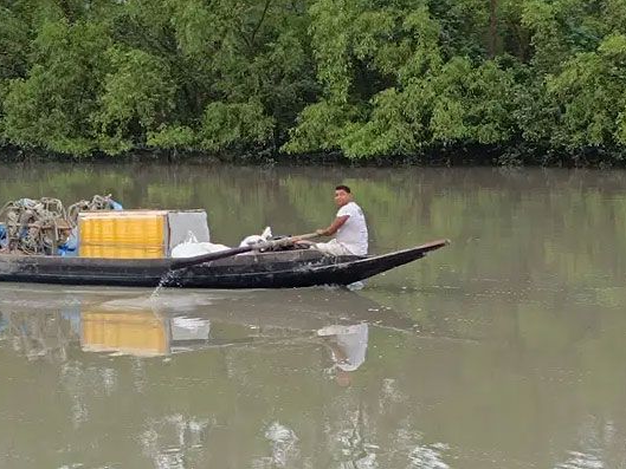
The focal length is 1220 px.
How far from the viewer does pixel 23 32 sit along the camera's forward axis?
3422cm

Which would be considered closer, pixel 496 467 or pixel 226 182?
pixel 496 467

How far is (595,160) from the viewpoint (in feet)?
100

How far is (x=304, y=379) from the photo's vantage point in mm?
8919

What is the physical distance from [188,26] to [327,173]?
17.2 feet

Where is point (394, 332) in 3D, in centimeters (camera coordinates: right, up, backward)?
(70, -85, -1050)

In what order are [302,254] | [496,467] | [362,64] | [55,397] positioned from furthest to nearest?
[362,64] > [302,254] > [55,397] > [496,467]

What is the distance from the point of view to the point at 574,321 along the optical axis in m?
11.0

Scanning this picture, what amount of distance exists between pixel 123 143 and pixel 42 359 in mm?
23854

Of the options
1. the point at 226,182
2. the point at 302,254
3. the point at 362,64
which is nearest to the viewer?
the point at 302,254

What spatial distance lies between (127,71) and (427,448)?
26.2 m

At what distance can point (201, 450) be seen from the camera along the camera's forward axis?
23.5ft

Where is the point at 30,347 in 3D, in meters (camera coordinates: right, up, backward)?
(-2.29, -0.92, -9.91)

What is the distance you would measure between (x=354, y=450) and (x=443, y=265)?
719 cm

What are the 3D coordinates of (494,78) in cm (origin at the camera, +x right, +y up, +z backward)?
(454, 392, -3071)

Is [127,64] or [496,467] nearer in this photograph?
[496,467]

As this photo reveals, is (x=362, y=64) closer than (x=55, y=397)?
No

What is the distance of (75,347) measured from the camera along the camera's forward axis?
391 inches

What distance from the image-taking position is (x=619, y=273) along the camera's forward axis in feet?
44.8

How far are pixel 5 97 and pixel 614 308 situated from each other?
82.9ft

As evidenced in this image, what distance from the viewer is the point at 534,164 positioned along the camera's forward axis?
31.1m

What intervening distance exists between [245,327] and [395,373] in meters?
2.04

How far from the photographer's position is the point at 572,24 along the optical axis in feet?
98.5
